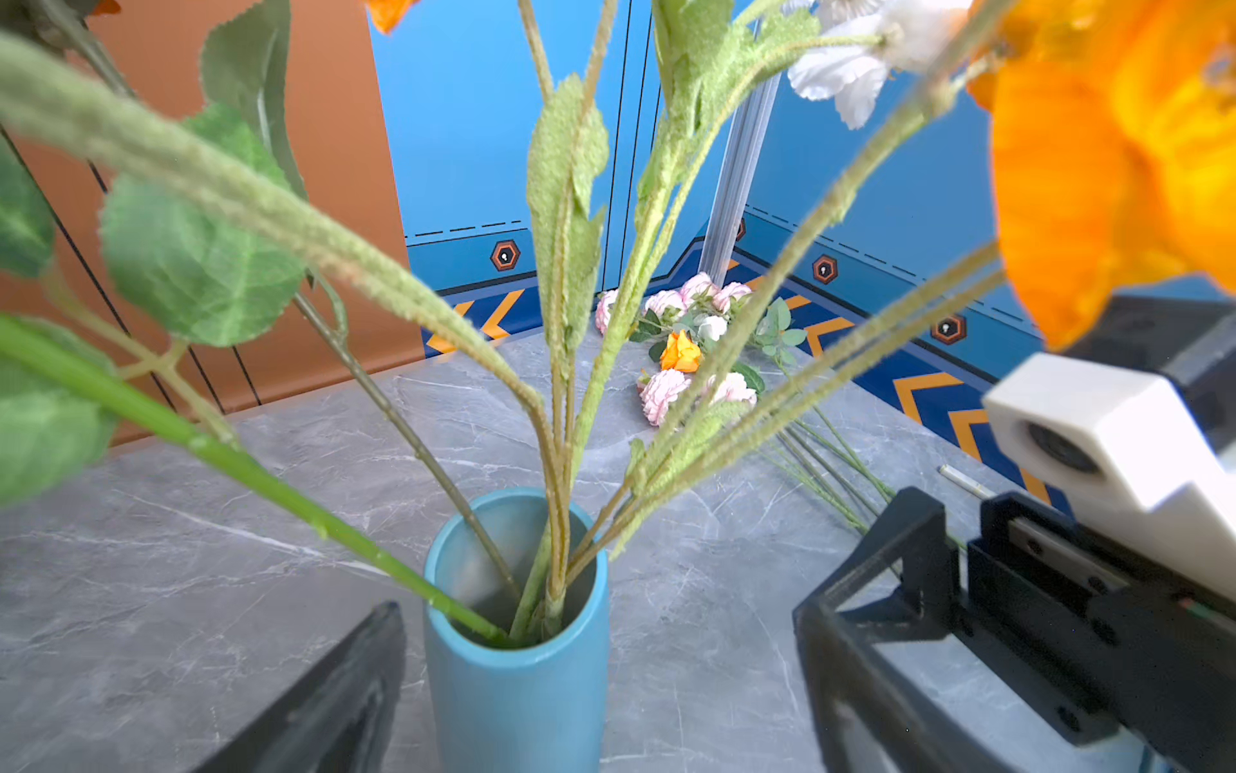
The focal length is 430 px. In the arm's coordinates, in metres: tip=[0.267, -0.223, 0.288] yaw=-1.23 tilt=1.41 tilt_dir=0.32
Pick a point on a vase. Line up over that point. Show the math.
Vase: pixel (517, 701)
Spot straight below the gripper: below the image
Gap right in the image ≈ -0.018 m
Gap up in the image ≈ 0.014 m
Image right, in the arm's axes = (cos(yaw), sin(yaw)) = (cos(-1.23), sin(-1.23)) = (0.334, -0.942)
Image up, in the arm's axes = (-sin(yaw), cos(yaw)) = (0.942, 0.334)
Move = gap right × image right + gap up × image up = -0.018 × (0.334, -0.942) + 0.014 × (0.942, 0.334) = (0.007, 0.022) m
Goal = tip + move = (0.267, -0.223) + (0.007, 0.022) = (0.274, -0.201) m
Distance to move = √(0.007² + 0.022²) = 0.023 m
Lined up before moving (within 0.02 m)? 0.023 ≥ 0.02, so no
